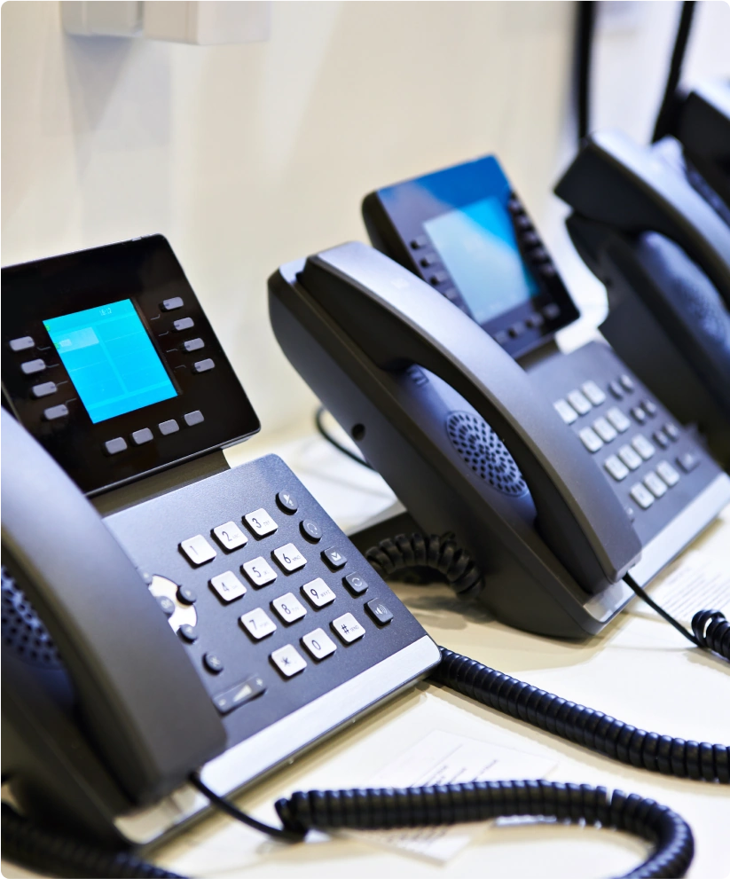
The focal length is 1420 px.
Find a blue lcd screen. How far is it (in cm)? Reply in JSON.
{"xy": [111, 359], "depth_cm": 62.0}
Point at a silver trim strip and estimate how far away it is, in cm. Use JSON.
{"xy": [282, 741], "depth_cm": 56.2}
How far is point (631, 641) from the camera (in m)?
0.686
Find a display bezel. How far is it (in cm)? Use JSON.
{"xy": [459, 193], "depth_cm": 82.9}
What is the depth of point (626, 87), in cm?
120.5
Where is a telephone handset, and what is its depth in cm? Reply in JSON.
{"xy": [490, 391], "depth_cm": 66.0}
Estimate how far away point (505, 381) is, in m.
0.672
